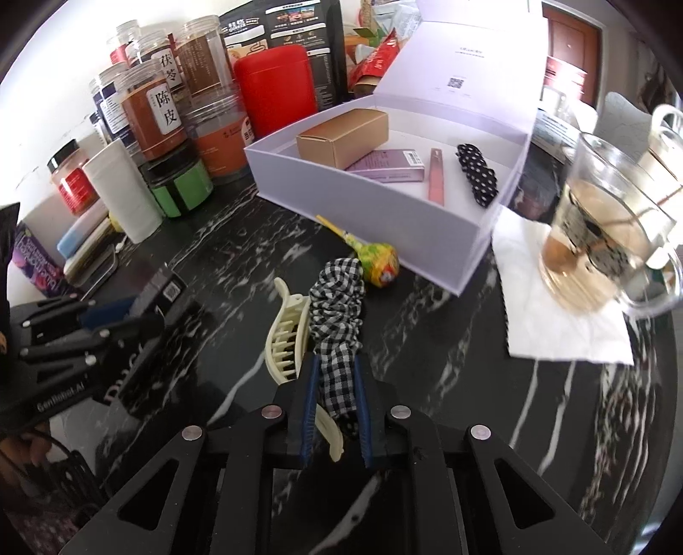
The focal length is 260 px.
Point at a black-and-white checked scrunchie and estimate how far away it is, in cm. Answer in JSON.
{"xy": [337, 316], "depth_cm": 13.6}
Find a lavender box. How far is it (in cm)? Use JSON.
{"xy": [376, 209], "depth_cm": 16.1}
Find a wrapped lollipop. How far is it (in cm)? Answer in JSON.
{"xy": [378, 263], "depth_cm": 15.5}
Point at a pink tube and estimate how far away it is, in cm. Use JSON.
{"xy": [436, 179], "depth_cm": 21.3}
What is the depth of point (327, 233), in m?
0.210
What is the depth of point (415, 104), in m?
0.270
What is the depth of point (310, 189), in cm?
19.4
